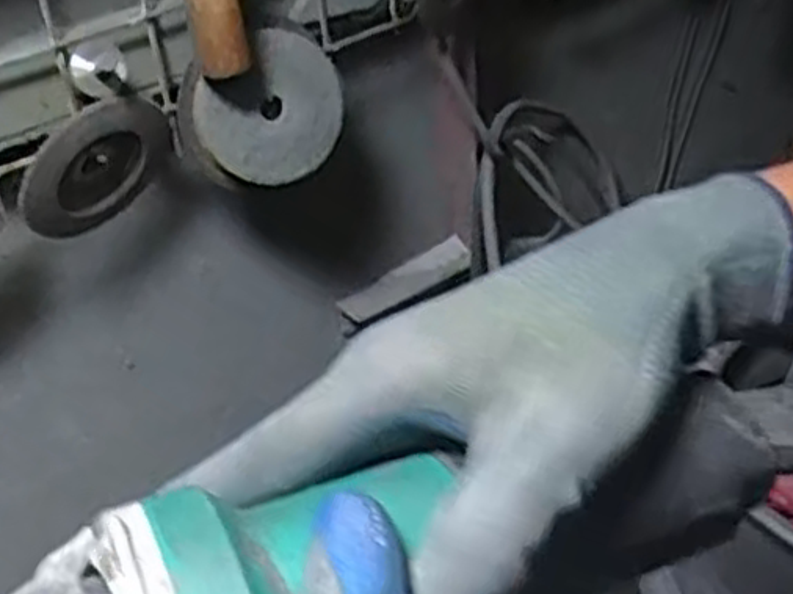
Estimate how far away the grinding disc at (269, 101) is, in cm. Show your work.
Edge pixels: (267, 27), (267, 187)
True span ~ 9.5 cm
Span in pixels = 187 - 27 = 160 px
Focal length ~ 1000 px
Depth = focal length * true span / span in pixels = 1000 * 9.5 / 160 = 59.4 cm
